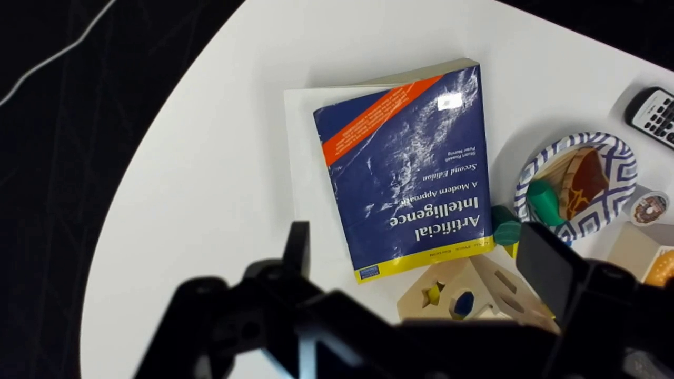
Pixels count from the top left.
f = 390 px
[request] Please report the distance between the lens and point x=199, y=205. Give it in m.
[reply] 0.512
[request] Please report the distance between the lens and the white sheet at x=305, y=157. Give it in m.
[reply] 0.438
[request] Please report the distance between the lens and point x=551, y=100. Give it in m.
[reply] 0.469
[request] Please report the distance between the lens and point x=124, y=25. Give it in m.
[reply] 1.273
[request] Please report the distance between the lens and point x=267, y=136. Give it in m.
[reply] 0.474
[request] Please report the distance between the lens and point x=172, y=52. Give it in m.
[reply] 1.305
